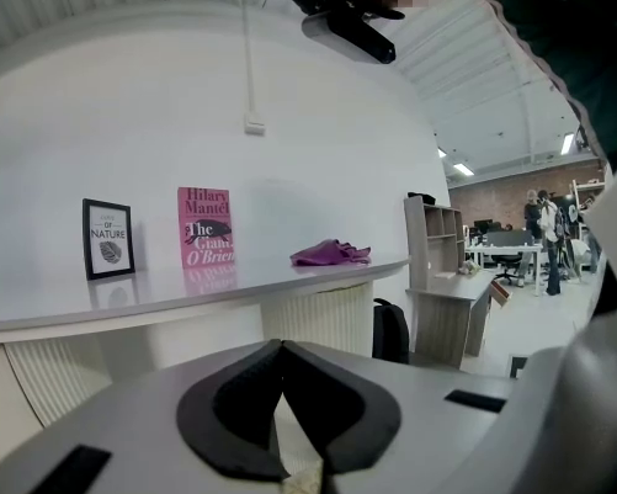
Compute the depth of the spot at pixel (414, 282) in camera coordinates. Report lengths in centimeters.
121.7 cm

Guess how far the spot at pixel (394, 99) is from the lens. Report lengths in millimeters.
1254 mm

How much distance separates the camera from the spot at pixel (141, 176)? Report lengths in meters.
0.472 m

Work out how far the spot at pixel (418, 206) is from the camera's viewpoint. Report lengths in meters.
1.151 m

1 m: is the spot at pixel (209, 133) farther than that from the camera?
no

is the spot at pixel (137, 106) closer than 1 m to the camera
yes

